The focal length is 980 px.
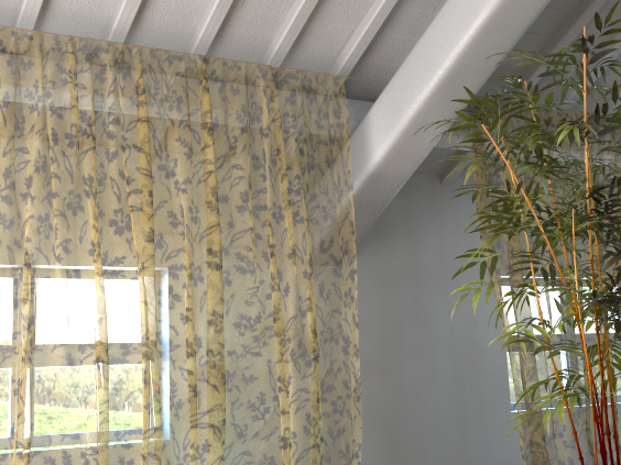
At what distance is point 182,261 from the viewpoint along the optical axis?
431 inches

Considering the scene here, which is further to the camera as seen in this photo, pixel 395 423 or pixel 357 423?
pixel 357 423

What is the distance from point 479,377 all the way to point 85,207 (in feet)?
20.6

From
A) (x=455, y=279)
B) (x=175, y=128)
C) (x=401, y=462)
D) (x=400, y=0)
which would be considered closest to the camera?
(x=400, y=0)

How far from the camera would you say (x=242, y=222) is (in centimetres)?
1092

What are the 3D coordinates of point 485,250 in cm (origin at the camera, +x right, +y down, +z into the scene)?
(85, 9, 469)

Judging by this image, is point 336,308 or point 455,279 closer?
point 455,279

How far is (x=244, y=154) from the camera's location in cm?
1103

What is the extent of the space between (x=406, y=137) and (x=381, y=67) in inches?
23.0

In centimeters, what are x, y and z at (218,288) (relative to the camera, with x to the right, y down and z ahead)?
(-158, 97, 1715)

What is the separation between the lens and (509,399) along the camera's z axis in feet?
21.7

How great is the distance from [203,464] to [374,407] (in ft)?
15.0

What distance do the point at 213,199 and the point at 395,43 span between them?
484 inches

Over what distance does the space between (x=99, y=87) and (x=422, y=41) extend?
691cm

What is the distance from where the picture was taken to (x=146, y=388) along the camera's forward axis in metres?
16.4

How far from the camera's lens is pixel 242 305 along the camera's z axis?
10713 millimetres

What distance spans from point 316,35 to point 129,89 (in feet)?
20.0

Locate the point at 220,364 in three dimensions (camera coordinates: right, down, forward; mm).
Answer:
(-1374, 2032, 15344)

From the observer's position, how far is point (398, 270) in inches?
250

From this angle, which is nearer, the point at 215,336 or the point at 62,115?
the point at 62,115

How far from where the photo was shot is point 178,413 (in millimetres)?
10613

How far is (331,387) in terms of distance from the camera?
1031 cm

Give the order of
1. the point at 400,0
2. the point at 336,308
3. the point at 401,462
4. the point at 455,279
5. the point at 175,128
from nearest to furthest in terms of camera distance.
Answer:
the point at 400,0, the point at 401,462, the point at 455,279, the point at 336,308, the point at 175,128
